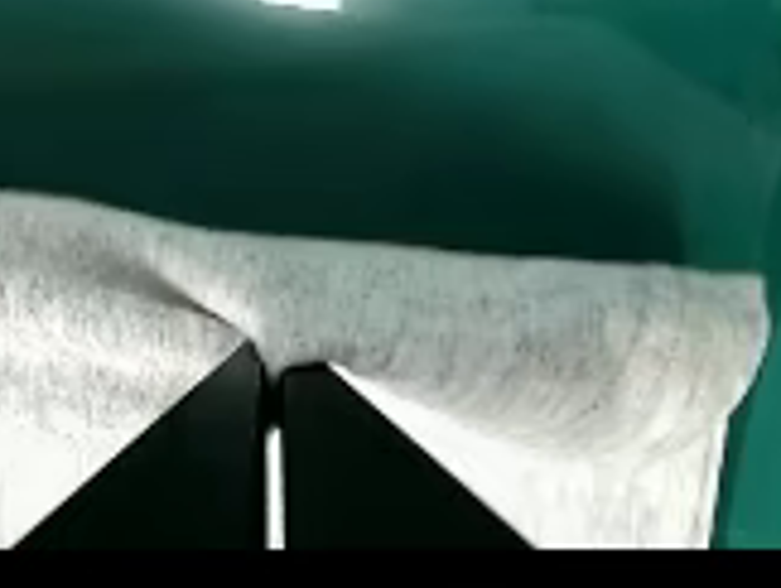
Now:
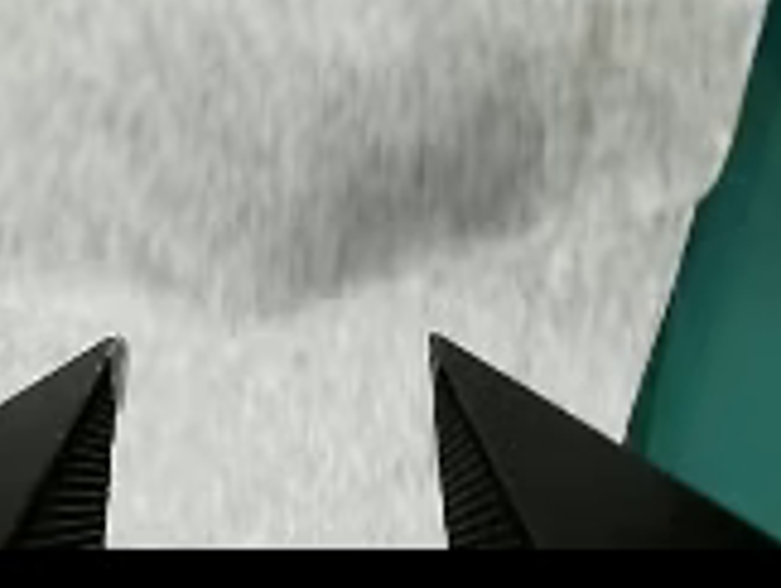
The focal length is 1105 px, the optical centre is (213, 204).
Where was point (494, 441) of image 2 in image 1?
on the gripper
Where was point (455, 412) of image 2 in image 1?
on the gripper
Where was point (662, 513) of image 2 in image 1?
on the gripper
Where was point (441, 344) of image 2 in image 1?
on the gripper
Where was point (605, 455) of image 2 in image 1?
on the gripper
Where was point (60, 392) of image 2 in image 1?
on the gripper
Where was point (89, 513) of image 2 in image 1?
on the gripper
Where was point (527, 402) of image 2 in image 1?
on the gripper
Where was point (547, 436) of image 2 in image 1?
on the gripper
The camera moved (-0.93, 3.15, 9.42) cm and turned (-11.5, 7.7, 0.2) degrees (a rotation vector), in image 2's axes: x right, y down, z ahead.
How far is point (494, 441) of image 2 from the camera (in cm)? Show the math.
Match in image 1: it moves with the camera, so can't triangulate
Estimated depth ≈ 13.0 cm
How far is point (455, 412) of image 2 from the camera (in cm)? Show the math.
Match in image 1: it moves with the camera, so can't triangulate
Estimated depth ≈ 14.6 cm
